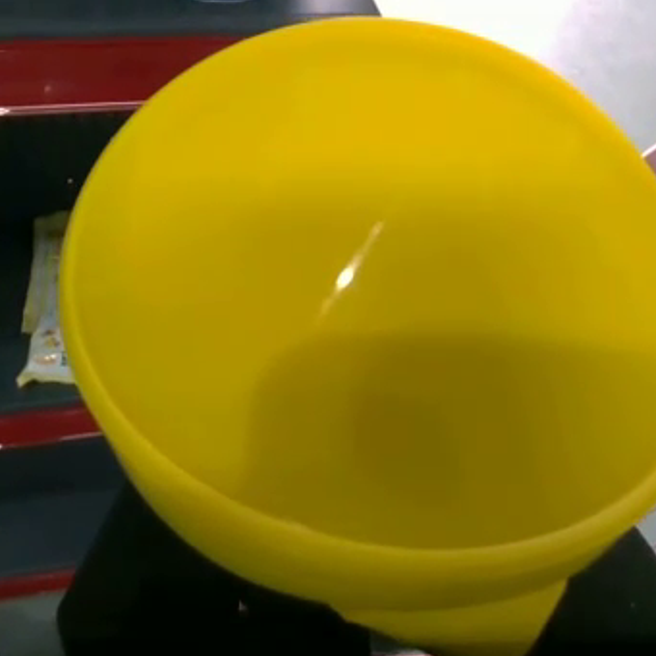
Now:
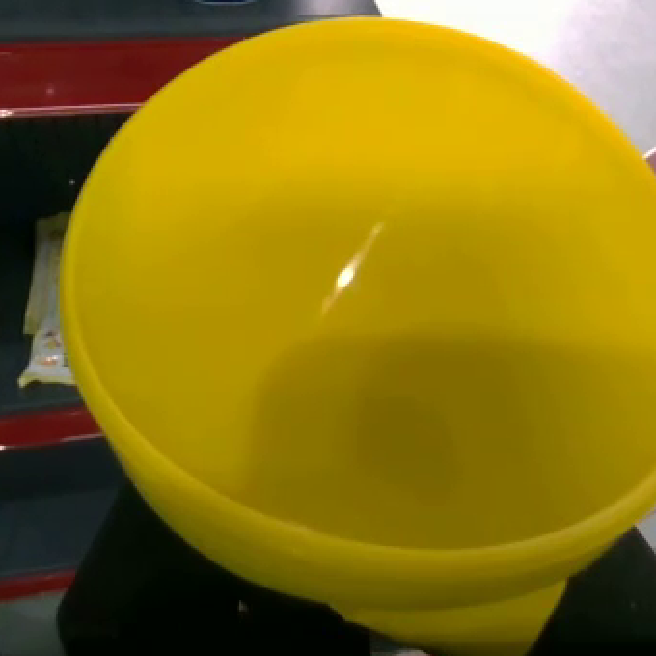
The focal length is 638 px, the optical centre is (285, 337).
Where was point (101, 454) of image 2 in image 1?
[100, 453]
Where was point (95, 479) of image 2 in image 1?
[94, 478]
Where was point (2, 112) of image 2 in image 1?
[0, 111]
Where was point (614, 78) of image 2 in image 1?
[612, 76]
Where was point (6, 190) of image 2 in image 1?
[4, 188]
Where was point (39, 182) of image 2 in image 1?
[37, 180]
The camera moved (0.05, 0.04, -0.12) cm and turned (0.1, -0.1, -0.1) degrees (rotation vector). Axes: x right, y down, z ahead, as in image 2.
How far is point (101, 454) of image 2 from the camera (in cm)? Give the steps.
Same point in image 1: (100, 453)
Lens distortion: small
Corrected for the turn = (100, 453) rotated by (-0.1, 0.1, 0.1) degrees = (101, 454)
Shift in x = 101 - 101 = 0 px, too small to triangulate
Depth ≈ 101.4 cm
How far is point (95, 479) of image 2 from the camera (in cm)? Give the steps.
Same point in image 1: (94, 478)
Lens distortion: small
Corrected for the turn = (94, 478) rotated by (-0.1, 0.1, 0.1) degrees = (95, 479)
Shift in x = 95 - 95 = 0 px, too small to triangulate
Depth ≈ 98.3 cm
